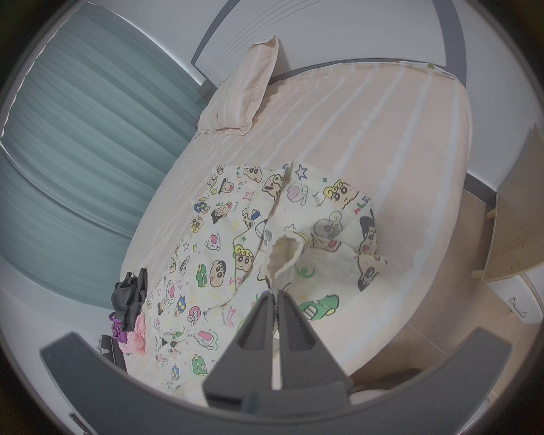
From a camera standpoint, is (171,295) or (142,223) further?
(142,223)

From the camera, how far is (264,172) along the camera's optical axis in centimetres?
27.7

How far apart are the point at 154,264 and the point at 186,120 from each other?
56.85 inches

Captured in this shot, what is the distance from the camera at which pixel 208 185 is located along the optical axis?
1.324 ft

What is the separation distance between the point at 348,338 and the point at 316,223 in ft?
0.471

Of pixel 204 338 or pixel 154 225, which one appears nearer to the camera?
pixel 204 338

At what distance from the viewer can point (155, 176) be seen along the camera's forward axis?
3.975 ft

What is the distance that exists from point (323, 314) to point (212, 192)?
376 millimetres

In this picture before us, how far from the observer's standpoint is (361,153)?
0.199 meters

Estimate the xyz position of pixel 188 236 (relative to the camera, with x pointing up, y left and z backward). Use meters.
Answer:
(-0.051, 0.221, -0.357)

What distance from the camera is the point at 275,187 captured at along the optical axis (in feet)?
0.778

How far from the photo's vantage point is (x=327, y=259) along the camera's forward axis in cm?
12.6

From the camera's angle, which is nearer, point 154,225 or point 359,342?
point 359,342

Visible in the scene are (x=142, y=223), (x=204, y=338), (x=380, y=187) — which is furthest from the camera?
(x=142, y=223)

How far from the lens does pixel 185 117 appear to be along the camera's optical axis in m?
1.172

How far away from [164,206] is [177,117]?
3.612 ft

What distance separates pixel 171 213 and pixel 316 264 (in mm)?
613

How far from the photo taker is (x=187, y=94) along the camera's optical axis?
107.9 cm

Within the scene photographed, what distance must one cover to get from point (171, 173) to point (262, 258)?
1.061 meters

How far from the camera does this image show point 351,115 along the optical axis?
0.239m

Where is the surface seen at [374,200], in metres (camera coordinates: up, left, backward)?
(0.022, -0.132, -0.165)

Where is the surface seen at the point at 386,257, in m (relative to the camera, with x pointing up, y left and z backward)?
(-0.044, -0.127, -0.134)

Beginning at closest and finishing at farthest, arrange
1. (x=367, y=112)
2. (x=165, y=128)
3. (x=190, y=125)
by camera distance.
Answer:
(x=367, y=112), (x=165, y=128), (x=190, y=125)
